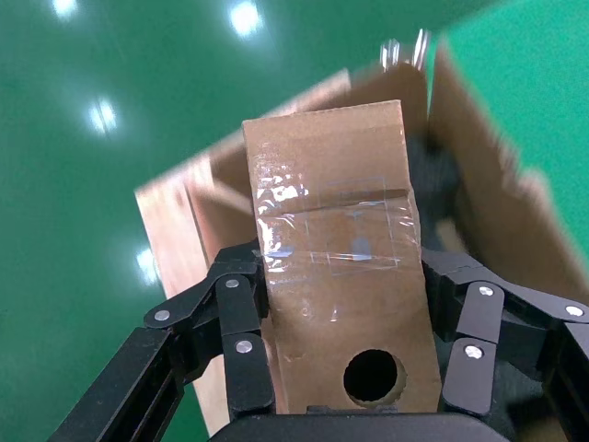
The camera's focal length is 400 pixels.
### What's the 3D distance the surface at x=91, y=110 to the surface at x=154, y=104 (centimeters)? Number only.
11.4

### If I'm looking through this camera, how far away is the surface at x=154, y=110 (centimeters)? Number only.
62.8

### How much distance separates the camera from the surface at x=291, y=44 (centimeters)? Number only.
58.5

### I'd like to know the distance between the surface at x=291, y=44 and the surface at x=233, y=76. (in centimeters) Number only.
9.8

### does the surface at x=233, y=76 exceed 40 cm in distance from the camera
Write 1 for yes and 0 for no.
1

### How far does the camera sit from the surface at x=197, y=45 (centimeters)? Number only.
62.1

